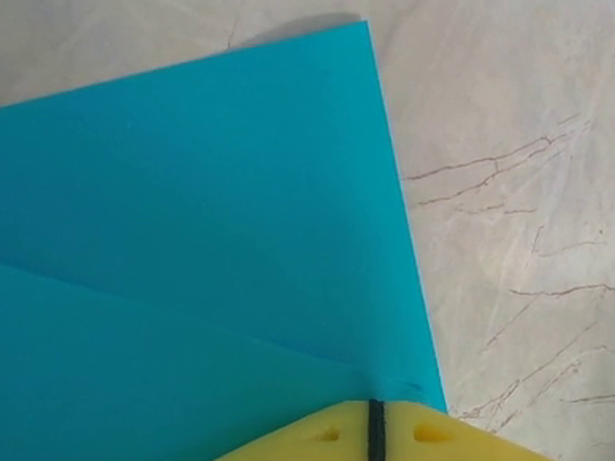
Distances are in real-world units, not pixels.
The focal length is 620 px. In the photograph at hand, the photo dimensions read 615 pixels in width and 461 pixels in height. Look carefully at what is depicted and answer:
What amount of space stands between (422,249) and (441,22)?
34 mm

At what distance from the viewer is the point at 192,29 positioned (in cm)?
7.1

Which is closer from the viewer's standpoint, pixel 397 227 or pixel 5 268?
pixel 5 268

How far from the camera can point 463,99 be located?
9.2 centimetres

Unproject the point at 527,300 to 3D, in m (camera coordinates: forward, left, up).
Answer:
(0.109, -0.039, -0.013)

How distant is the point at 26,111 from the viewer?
0.065 m

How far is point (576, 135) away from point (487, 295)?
0.033m

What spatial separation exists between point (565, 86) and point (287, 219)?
5.7cm

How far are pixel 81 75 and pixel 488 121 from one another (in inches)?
2.35

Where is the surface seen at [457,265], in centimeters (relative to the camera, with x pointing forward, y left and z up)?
(9.9, -2.4, -0.6)

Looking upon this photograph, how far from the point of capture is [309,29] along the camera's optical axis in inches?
3.07

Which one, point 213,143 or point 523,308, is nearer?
point 213,143

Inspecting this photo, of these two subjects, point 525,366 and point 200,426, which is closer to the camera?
point 200,426

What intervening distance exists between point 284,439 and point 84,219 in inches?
1.40

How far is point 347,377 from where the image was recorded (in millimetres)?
92

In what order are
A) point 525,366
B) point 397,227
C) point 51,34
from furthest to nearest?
point 525,366 > point 397,227 > point 51,34

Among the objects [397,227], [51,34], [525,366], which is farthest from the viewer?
[525,366]

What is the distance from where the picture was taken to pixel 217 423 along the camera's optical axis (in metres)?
0.083

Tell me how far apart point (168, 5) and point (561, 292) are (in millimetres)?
85

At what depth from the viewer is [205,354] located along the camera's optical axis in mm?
80

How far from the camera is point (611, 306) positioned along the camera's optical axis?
0.402ft

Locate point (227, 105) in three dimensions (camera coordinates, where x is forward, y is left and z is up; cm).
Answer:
(7.4, 0.9, 1.5)

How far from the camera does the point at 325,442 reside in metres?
0.079
